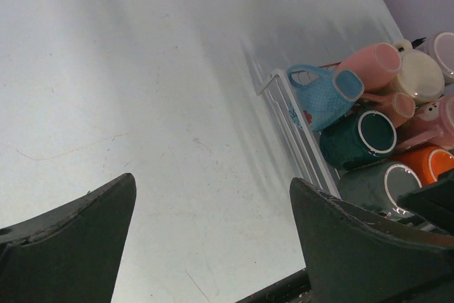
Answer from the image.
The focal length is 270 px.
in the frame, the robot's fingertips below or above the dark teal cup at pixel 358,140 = Below
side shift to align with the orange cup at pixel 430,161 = Right 33.9 centimetres
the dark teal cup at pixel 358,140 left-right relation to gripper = Right
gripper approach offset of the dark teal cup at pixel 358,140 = 18.9 centimetres
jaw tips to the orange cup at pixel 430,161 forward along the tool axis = 17.3 centimetres
